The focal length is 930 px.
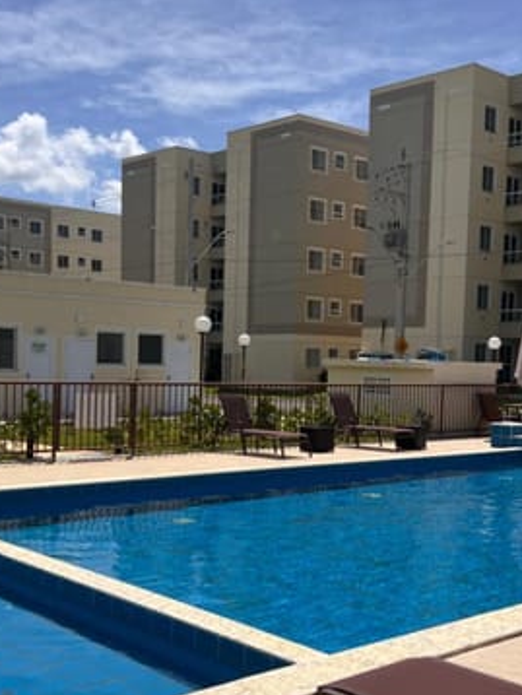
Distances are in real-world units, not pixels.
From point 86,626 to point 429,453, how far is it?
11.5 meters

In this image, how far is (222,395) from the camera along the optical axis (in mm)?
17750

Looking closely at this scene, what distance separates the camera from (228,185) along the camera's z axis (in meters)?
63.7

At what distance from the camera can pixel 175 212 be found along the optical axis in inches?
2651

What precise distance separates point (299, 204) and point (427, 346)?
45.6 feet

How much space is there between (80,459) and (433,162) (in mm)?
40045

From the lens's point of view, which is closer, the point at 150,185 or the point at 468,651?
the point at 468,651

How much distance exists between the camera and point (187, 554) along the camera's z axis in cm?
1020

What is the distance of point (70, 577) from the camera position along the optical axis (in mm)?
7208

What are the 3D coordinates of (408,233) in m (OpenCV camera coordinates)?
(8.31, -6.37, 52.92)

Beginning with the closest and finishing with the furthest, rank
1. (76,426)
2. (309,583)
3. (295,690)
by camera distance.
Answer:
(295,690) → (309,583) → (76,426)

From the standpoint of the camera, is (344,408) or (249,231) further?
(249,231)

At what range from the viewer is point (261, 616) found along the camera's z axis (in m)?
8.02

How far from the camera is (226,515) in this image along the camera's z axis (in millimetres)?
12434

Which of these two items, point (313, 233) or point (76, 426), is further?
point (313, 233)

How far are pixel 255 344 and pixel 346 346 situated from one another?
20.2ft

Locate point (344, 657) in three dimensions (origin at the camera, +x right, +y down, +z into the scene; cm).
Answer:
(50, 186, 549)

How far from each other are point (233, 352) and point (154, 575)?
53037 millimetres

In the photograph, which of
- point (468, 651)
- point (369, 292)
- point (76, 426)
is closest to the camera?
point (468, 651)

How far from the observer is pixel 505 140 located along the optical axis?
51.4 metres

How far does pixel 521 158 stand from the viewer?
2003 inches

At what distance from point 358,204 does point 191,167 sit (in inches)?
509

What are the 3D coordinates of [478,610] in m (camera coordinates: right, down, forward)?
(2.01, 2.43, 8.48)
